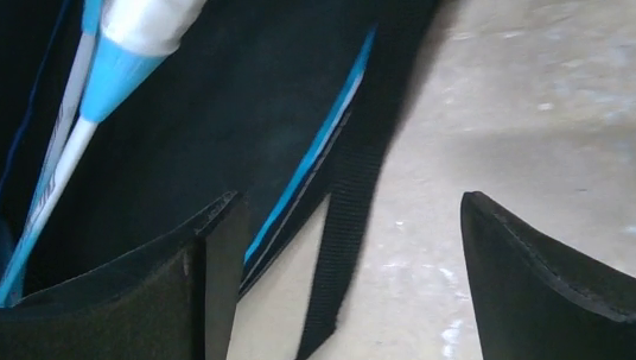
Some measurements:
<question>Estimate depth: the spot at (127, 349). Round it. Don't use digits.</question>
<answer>Eight centimetres.</answer>
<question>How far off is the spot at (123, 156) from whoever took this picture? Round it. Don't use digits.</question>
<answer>Thirty-one centimetres.</answer>
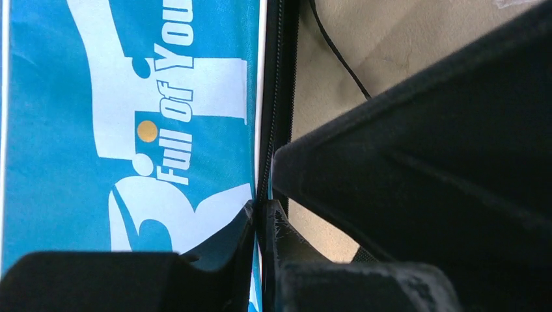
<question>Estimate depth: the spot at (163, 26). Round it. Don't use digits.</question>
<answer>Fourteen centimetres.</answer>
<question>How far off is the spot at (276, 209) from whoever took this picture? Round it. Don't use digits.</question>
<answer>Thirteen centimetres.</answer>
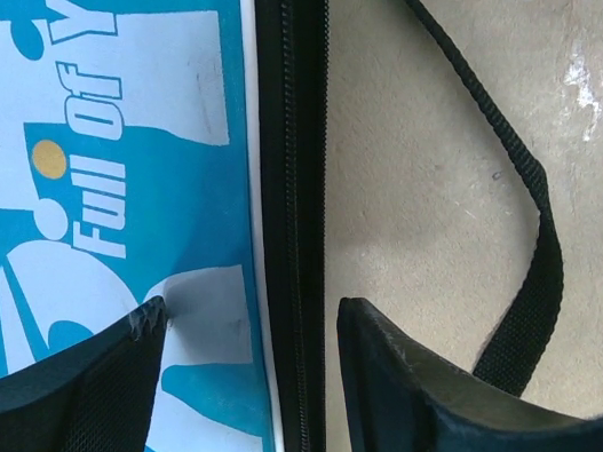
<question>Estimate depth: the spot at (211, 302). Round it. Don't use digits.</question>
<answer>Fourteen centimetres.</answer>
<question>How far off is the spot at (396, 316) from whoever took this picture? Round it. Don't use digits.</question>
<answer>Eighteen centimetres.</answer>
